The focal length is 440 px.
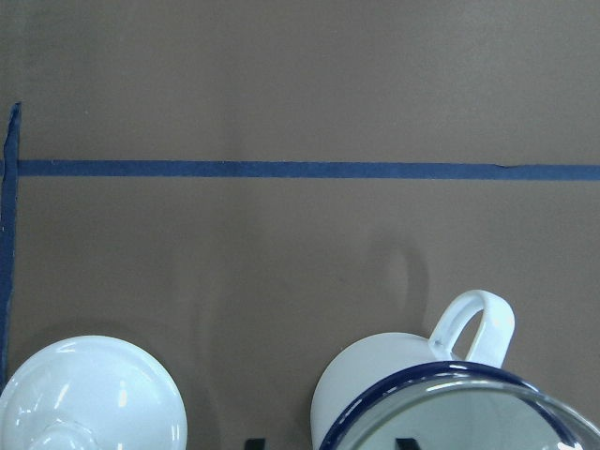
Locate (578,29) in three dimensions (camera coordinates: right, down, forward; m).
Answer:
(0.173, -0.123, 0.269)

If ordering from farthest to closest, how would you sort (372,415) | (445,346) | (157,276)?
1. (157,276)
2. (445,346)
3. (372,415)

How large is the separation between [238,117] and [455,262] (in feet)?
0.512

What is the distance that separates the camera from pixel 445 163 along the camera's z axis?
264 mm

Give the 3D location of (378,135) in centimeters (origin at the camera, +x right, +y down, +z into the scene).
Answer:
(4.7, -5.6, 26.4)

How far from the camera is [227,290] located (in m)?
0.258

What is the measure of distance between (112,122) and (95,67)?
3.5cm

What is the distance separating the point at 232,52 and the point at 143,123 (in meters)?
0.069

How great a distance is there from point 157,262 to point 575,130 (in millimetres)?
265

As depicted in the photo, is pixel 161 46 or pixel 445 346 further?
pixel 161 46

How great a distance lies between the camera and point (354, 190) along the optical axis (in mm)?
262

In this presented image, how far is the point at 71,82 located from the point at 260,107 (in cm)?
11.5

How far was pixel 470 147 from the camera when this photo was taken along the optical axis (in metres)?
0.264

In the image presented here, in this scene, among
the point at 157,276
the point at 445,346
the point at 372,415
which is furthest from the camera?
the point at 157,276

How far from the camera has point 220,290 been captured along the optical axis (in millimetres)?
258

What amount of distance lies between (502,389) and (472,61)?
7.62 inches

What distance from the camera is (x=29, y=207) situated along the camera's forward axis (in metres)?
0.258

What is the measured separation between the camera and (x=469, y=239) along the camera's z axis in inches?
10.30

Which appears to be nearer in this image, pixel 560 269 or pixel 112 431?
pixel 112 431

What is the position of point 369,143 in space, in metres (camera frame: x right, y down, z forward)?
(0.042, -0.051, 0.263)

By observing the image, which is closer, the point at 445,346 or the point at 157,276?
the point at 445,346

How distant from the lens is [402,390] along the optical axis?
0.166 m

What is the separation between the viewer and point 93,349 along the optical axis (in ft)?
0.807
